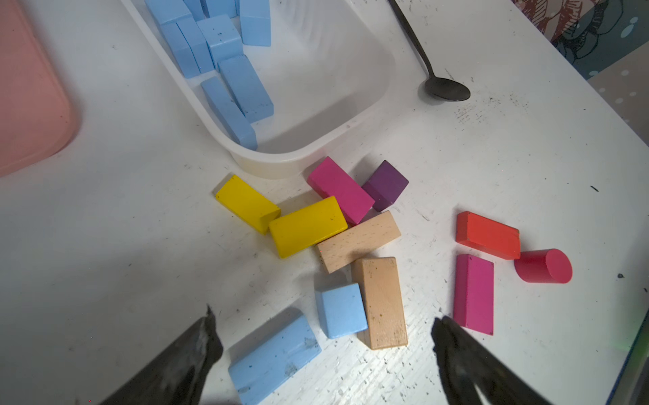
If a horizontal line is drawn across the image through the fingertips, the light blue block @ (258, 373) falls below it.
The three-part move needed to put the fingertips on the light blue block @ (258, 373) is 4 cm left, 8 cm down and 3 cm forward.
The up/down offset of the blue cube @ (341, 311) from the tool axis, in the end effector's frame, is 5 cm down.
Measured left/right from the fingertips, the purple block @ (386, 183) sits 6 cm right.
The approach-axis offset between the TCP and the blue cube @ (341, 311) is 5 cm.
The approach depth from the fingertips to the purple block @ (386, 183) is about 12 cm.
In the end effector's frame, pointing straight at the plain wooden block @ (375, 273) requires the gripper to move down.
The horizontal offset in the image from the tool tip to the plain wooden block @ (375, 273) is 4 cm right.
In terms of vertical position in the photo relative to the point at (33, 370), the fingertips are further up.
